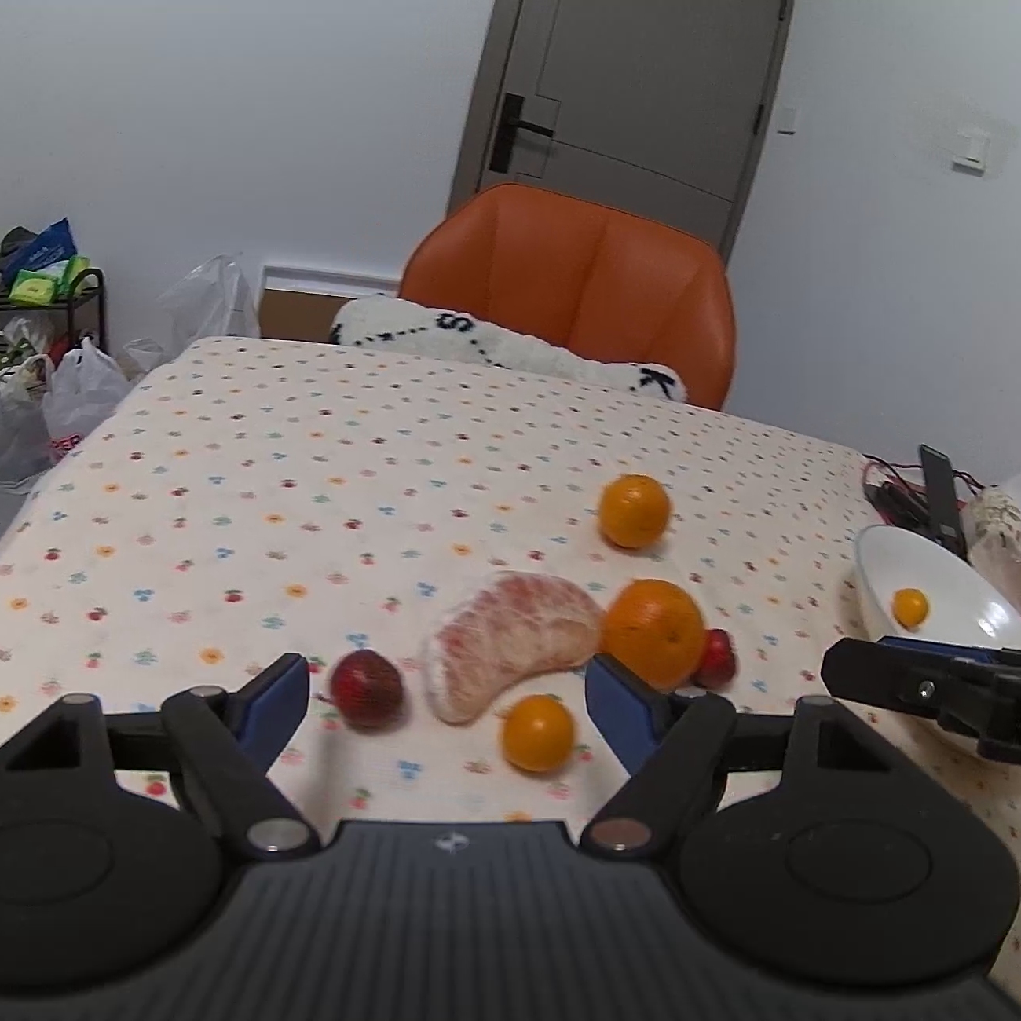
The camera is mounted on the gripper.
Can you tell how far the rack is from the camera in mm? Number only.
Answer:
1386
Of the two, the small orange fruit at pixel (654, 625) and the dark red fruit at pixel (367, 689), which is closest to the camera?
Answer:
dark red fruit
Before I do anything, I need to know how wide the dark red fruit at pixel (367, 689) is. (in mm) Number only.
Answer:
23
